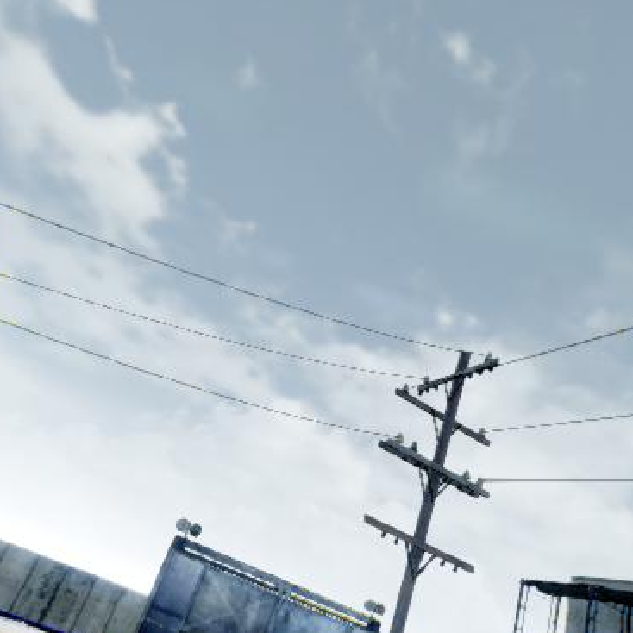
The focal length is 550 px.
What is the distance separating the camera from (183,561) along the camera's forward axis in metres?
24.0

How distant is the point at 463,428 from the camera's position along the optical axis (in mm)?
10672

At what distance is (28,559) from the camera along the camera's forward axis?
21.6m

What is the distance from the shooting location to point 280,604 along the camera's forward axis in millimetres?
25290

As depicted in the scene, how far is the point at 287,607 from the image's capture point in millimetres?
25386

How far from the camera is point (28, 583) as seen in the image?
21.3 meters

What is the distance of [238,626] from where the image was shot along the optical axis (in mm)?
24107

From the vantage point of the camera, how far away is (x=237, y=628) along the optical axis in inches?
947

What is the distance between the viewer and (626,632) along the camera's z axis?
1891 cm
